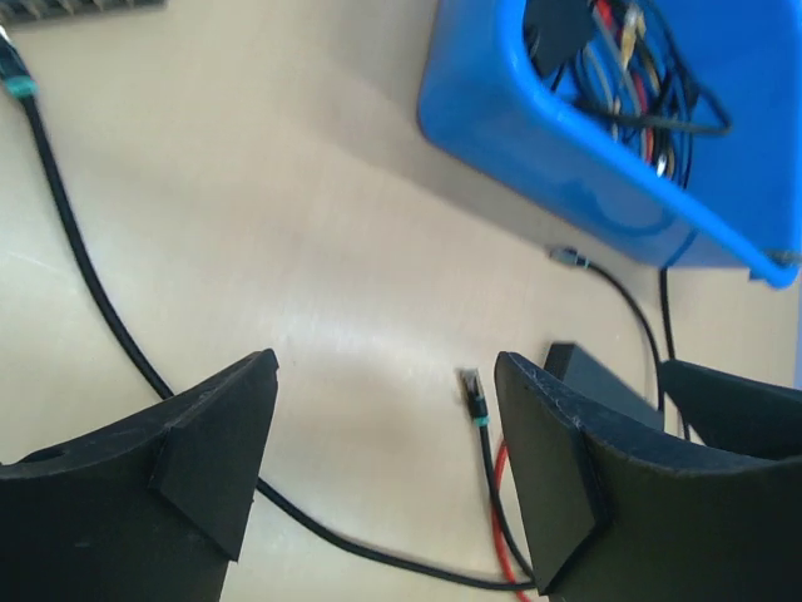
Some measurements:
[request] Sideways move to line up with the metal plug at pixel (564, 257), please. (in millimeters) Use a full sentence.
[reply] Measured sideways from the fingers, the position of the metal plug at pixel (564, 257) is 143 millimeters to the right.
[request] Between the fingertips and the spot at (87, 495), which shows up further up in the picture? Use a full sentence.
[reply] The fingertips are further up in the picture.
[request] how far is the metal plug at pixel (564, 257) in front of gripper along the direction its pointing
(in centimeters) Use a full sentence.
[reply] Looking down the gripper's axis, the fingertips are behind the metal plug at pixel (564, 257) by 21.4 centimeters.
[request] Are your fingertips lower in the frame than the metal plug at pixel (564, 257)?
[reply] Yes.
